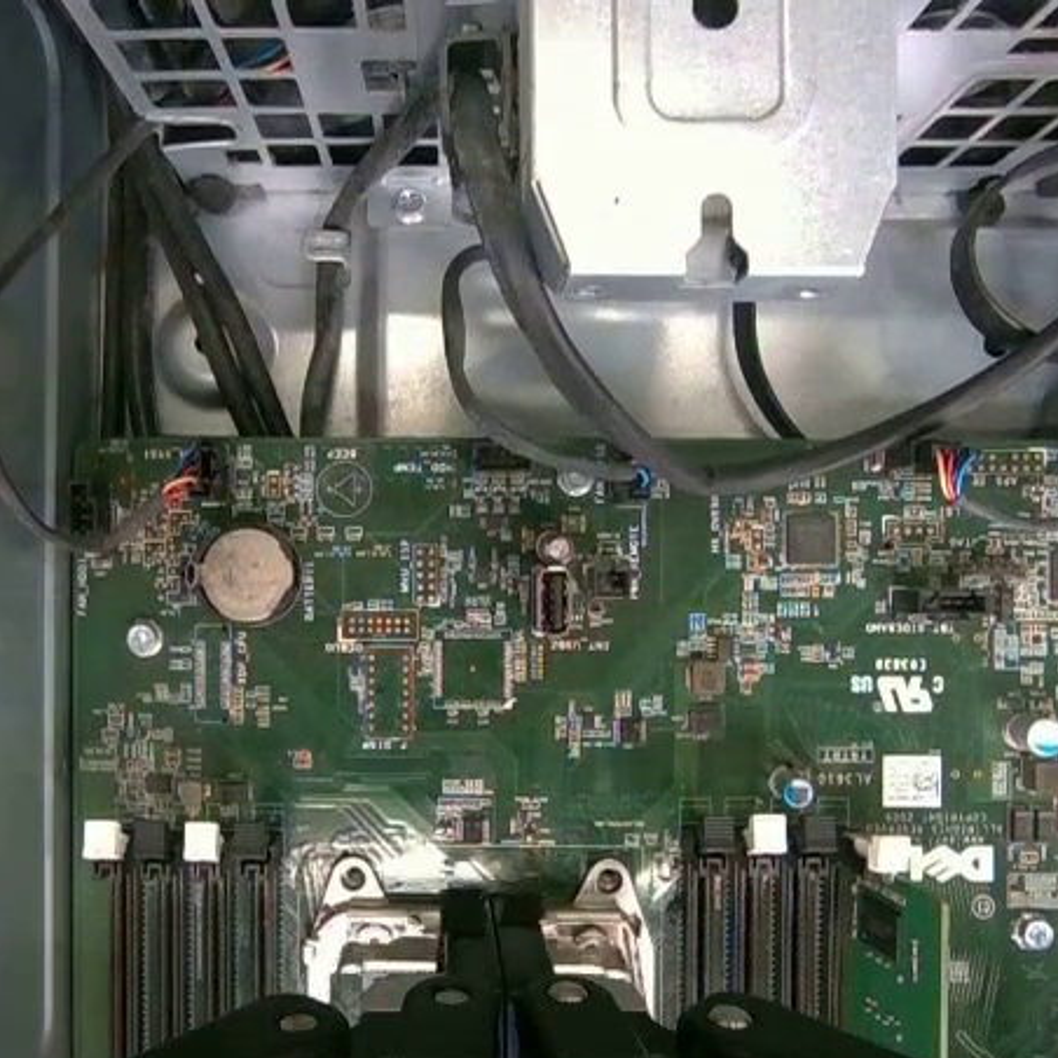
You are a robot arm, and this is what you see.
- Jaw opening for the coin cell battery? I need it in cm.
- 2.2 centimetres wide.
- When you look at this picture and think about how far things are from the camera, which would you say is nearer, the metal drive cage or the coin cell battery?
- Should be the metal drive cage.
